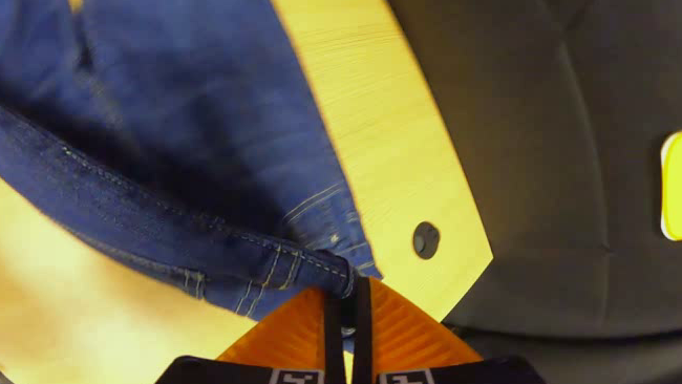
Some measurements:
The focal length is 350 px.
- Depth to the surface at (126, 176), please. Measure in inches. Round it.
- 9 inches.
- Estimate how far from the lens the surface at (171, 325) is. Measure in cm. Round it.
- 23 centimetres.
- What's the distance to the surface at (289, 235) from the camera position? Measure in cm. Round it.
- 30 centimetres.
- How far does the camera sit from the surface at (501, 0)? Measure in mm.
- 277 millimetres.
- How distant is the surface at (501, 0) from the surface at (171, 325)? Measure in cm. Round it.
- 47 centimetres.
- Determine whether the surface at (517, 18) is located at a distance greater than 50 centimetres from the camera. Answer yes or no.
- No.
